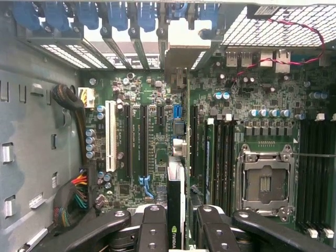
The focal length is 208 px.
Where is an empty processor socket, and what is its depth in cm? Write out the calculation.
Position in the image: (265, 181)
Endpoints: (267, 152), (268, 215)
Size in the image = √((268 - 267)² + (215 - 152)²) = 63 px
Real size ≈ 8.3 cm
Distance = focal length · real size / size in the image = 208 · 8.3 / 63 = 27.4 cm
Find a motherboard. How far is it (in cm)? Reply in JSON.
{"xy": [141, 136], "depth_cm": 26.0}
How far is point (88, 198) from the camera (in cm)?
24.2
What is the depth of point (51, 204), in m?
0.197
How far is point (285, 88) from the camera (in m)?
0.261
